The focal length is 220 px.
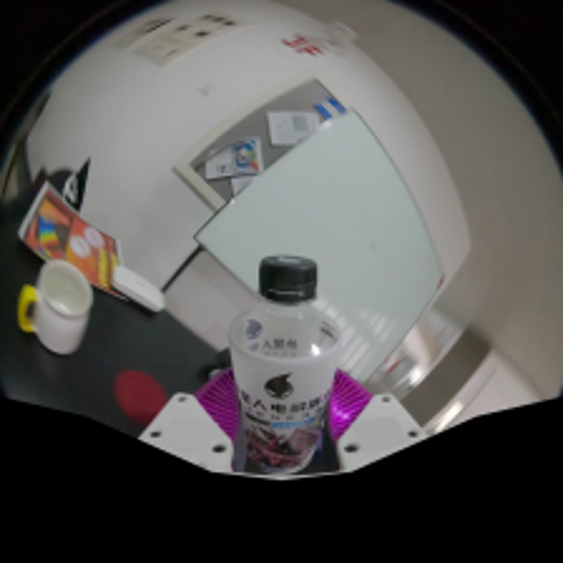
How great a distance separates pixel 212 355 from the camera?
19.14 inches

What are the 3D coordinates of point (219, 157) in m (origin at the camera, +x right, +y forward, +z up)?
(-0.319, 0.973, 0.638)

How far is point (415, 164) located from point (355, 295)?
117.7 cm

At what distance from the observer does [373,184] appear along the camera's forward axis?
0.847m

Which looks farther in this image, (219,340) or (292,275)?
(219,340)

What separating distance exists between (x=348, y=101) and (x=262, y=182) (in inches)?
38.78

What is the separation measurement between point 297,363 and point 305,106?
136.6cm

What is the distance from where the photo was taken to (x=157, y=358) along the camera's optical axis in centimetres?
32.6

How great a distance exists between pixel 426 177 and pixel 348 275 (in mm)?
1199

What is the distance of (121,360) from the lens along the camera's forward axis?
24.9 cm

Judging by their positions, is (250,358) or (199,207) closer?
(250,358)

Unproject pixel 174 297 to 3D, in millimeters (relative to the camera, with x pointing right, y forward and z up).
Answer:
(-616, 1157, -98)

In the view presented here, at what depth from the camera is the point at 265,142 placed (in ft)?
3.277

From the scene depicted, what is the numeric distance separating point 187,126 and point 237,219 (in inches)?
28.75

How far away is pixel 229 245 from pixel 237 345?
680 millimetres

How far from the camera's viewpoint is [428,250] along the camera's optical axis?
106.5 centimetres

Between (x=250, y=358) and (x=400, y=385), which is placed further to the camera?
(x=400, y=385)

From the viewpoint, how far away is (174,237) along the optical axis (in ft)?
3.492

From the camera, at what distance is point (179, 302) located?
1174mm

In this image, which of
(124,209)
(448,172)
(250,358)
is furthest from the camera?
(448,172)

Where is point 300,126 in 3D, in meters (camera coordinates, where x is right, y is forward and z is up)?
(0.103, 1.005, 0.860)

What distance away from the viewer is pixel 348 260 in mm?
900

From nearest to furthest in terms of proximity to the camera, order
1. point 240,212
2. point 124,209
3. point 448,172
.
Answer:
point 240,212 → point 124,209 → point 448,172
